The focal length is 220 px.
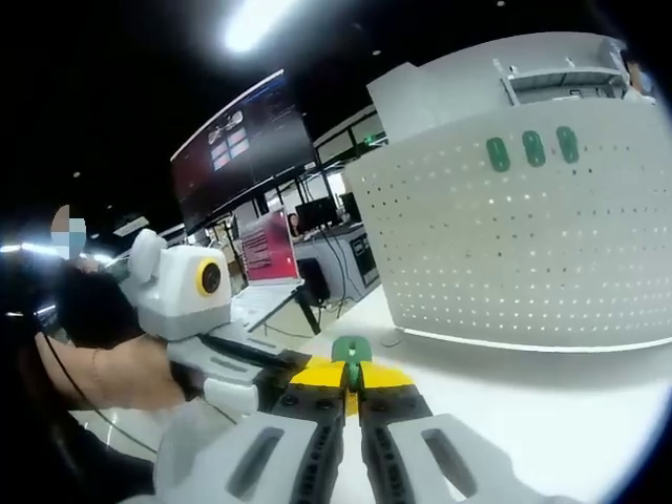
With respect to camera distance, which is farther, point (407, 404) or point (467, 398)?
point (467, 398)

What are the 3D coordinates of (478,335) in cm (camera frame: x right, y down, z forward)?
(23.4, 14.1, 33.7)

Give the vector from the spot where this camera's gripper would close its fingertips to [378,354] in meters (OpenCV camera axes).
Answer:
(0.050, 0.146, 0.304)

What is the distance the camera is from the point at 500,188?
0.23 m

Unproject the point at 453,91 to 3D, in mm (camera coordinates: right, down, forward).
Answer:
(1219, -1951, 1848)

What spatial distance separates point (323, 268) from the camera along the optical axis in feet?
8.81

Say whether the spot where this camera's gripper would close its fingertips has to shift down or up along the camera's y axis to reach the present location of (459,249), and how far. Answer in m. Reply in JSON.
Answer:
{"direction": "up", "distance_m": 0.068}

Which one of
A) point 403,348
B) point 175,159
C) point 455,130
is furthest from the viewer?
point 175,159

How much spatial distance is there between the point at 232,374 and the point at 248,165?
0.63 metres

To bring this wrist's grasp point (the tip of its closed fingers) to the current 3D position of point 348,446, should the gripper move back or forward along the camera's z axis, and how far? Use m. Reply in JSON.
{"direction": "forward", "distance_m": 0.109}

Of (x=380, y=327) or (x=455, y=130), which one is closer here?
(x=455, y=130)

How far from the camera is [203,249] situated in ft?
0.44

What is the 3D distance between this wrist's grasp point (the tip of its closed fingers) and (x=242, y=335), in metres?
0.10

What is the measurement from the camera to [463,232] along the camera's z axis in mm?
295

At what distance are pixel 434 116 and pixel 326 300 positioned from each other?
264.8 cm

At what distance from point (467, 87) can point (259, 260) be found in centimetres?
276.1

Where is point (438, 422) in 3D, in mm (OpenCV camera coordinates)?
(27, 51, 50)

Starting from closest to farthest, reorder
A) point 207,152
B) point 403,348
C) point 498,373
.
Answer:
point 498,373 < point 403,348 < point 207,152

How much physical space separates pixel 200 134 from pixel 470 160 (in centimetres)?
84.0

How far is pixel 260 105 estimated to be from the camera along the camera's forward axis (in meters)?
0.51

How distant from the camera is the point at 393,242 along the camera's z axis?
15.55 inches

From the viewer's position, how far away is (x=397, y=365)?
0.38 m

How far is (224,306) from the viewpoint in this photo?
6.03 inches

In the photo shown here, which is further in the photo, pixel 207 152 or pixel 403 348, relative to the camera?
pixel 207 152

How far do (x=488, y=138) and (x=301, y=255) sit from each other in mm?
2768

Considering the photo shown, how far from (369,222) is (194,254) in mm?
332

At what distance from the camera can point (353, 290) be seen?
101.57 inches
